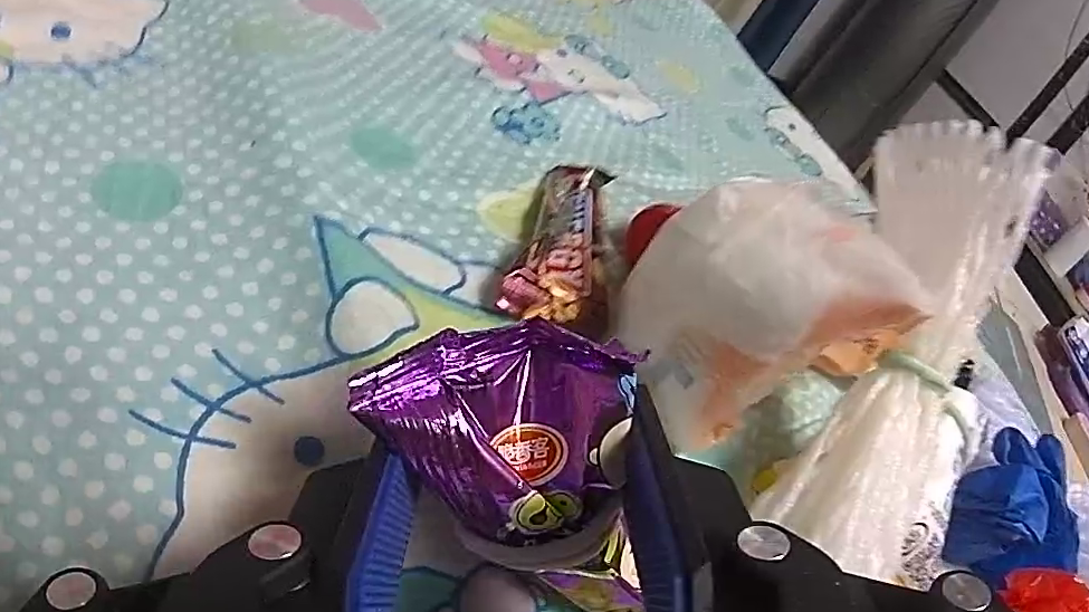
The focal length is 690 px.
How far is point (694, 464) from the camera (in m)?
0.095
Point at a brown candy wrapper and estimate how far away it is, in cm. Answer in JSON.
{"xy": [557, 279], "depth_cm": 18.9}
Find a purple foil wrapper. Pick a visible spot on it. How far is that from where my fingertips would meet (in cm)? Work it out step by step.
Where the fingertips would meet: at (509, 432), depth: about 13.1 cm
Purple foil wrapper: at (502, 420), depth: about 11.0 cm
Forward = object depth - fingertip depth = 11.0 - 13.1 = -2.1 cm
Right of the fingertips: about -0.1 cm
Down from the fingertips: about -0.8 cm
Total distance = sqrt(forward^2 + right^2 + down^2) = sqrt((-2.1)^2 + (-0.1)^2 + (-0.8)^2) = 2.2 cm
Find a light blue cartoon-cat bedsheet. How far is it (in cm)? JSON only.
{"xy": [43, 153], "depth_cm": 14.1}
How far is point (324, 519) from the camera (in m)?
0.085
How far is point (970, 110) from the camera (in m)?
2.104
